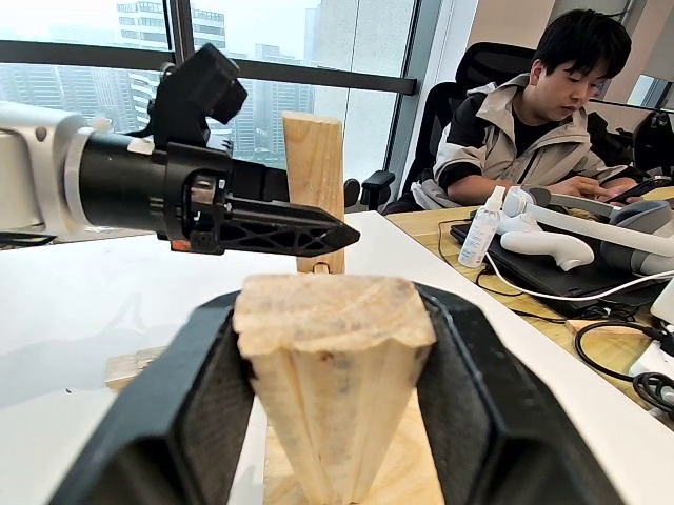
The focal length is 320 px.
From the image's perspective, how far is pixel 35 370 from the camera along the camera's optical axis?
0.285 metres

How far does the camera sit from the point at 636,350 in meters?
0.387

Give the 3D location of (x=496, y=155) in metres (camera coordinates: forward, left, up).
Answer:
(0.962, -0.480, 0.350)

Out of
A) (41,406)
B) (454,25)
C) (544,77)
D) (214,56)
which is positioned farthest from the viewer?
(454,25)

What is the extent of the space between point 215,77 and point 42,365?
1.019ft

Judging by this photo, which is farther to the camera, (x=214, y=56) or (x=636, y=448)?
(x=636, y=448)

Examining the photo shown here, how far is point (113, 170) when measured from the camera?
0.148 metres

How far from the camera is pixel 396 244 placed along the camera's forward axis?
0.554 m

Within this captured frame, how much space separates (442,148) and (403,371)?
1056 millimetres

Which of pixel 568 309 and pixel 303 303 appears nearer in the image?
pixel 303 303

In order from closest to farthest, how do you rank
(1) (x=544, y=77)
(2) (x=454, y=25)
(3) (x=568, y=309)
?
(3) (x=568, y=309)
(1) (x=544, y=77)
(2) (x=454, y=25)

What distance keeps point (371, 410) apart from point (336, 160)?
0.434 feet

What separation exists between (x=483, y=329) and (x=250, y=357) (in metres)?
0.049

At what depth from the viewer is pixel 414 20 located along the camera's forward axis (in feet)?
4.922

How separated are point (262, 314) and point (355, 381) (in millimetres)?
26

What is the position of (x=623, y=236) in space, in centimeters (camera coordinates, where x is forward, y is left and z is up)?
(47.4, -42.7, 5.3)

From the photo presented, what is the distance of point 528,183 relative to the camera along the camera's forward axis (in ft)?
3.208

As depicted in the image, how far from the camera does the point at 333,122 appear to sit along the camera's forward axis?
0.538 ft

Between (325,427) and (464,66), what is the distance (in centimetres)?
137.3

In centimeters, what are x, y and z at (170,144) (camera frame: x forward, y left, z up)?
(15.0, 7.8, 6.0)

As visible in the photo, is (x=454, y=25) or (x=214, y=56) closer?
(x=214, y=56)

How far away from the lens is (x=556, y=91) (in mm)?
863

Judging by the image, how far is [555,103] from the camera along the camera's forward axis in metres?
0.876
